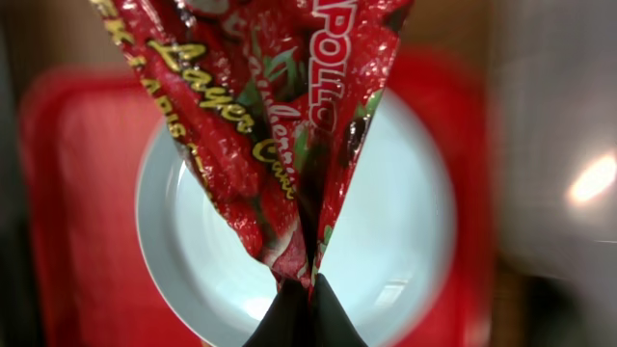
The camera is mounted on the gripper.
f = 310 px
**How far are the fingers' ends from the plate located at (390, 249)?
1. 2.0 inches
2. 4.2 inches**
2. 4.2 inches

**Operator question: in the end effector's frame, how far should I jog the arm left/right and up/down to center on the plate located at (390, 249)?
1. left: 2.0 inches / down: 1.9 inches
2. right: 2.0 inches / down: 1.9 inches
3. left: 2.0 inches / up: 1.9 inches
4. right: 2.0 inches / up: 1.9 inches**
2. right: 2.0 inches / down: 1.9 inches

